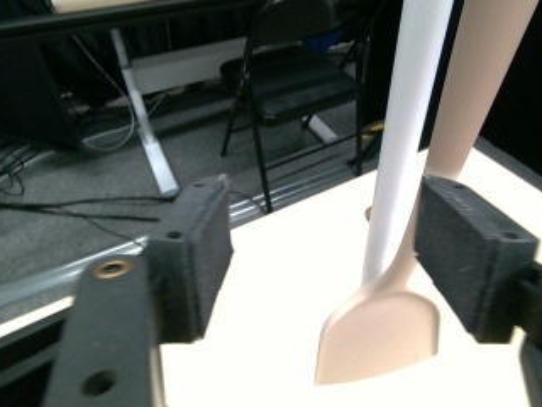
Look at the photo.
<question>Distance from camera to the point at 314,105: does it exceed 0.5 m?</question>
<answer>Yes</answer>
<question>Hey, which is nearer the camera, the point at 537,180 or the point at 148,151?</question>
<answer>The point at 537,180</answer>
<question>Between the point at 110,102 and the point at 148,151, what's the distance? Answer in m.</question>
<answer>0.52 m</answer>
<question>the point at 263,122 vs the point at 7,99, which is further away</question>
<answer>The point at 7,99</answer>
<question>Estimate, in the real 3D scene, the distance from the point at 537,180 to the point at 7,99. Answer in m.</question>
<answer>2.08 m</answer>
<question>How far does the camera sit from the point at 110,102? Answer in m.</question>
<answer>2.01 m</answer>
